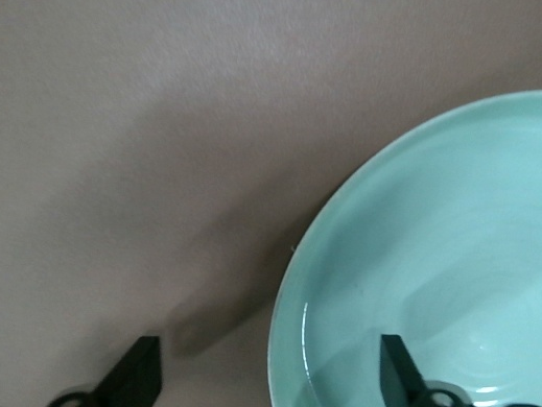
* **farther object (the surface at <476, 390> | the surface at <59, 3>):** The surface at <476, 390>.
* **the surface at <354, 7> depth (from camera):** 5 inches.
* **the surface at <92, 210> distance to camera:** 6 inches.
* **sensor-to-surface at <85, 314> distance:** 6 inches.
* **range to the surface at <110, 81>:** 5 inches.
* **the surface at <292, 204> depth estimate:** 6 inches.
